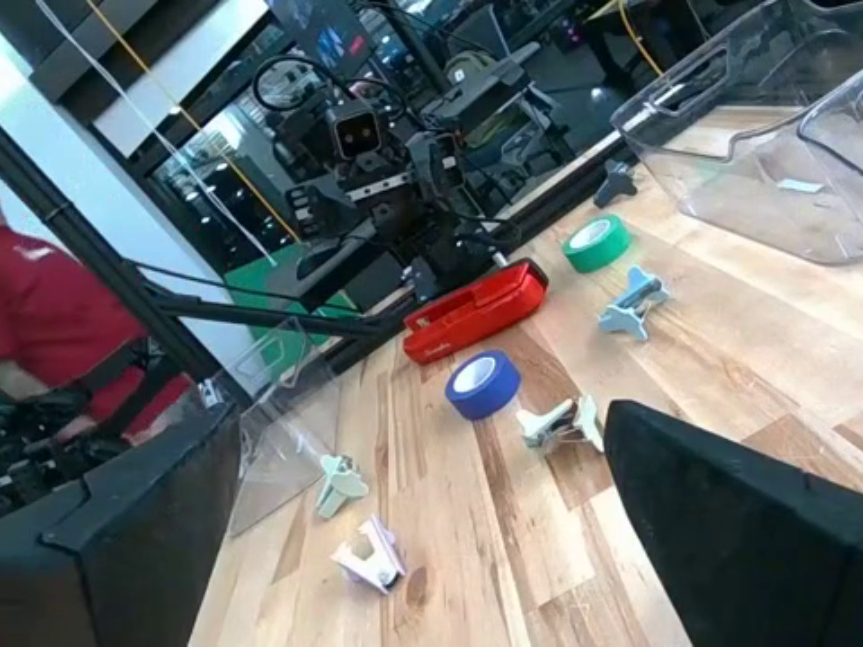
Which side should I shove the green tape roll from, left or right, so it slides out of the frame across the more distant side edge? right
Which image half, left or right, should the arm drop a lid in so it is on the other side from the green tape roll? left
